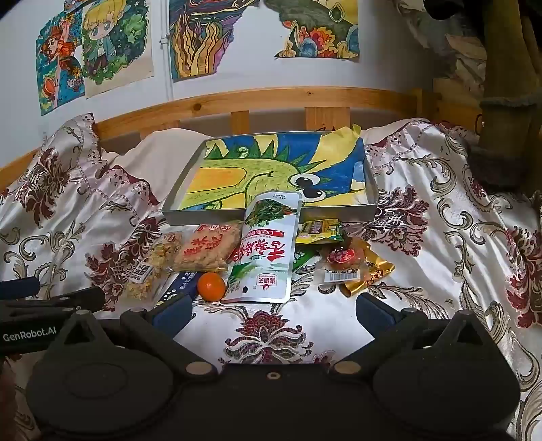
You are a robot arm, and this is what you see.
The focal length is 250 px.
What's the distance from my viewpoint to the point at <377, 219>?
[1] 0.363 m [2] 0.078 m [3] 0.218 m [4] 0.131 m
[1] 0.363 m
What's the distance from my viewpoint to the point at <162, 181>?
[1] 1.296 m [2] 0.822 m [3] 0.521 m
[3] 0.521 m
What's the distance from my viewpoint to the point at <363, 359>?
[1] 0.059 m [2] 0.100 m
[1] 0.059 m
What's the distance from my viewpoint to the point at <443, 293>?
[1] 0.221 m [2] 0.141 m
[1] 0.221 m
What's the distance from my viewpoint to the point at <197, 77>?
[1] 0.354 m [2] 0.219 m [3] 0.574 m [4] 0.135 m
[3] 0.574 m
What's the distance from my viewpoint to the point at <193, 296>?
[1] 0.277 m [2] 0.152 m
[1] 0.277 m
